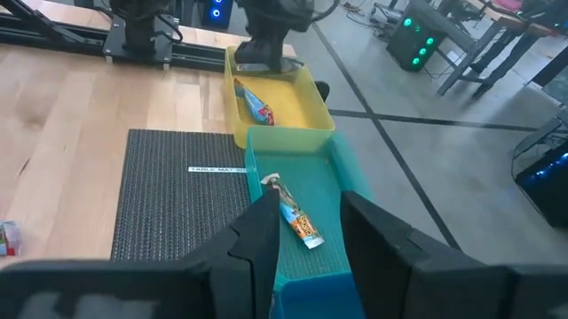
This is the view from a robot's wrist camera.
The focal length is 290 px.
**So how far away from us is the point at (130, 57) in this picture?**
57.3 centimeters

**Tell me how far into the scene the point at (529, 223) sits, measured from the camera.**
200.7 centimeters

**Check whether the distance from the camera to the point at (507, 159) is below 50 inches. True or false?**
False

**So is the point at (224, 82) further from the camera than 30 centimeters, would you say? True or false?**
True

